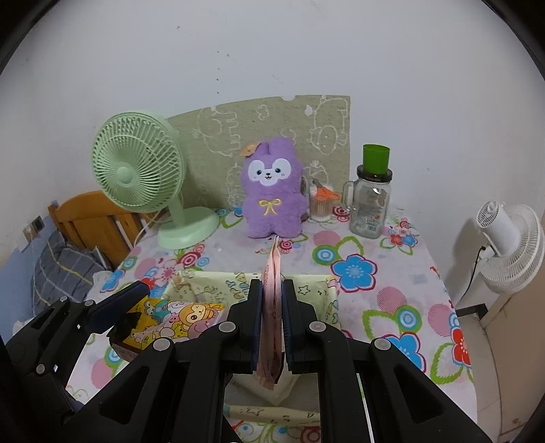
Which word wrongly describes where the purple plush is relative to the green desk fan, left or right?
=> left
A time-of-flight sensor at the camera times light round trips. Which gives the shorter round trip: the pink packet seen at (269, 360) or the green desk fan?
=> the pink packet
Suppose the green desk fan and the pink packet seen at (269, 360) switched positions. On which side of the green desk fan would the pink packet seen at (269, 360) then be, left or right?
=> left
